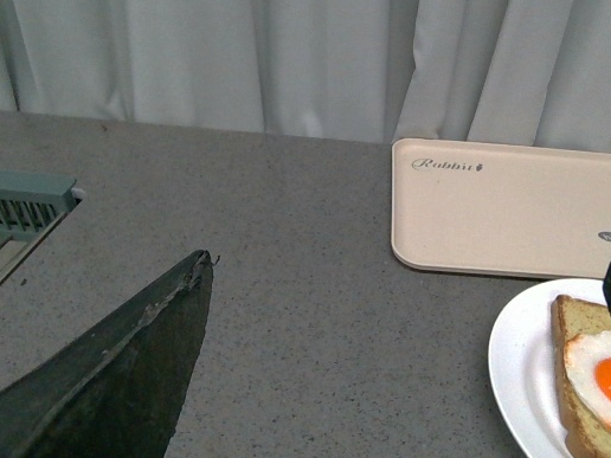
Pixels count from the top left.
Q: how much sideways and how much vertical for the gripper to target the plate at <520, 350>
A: right 0.123 m, then down 0.245 m
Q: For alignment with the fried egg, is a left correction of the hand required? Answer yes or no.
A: no
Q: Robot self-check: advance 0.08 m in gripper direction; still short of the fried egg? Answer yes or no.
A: yes
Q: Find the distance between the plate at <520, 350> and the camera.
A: about 0.387 m
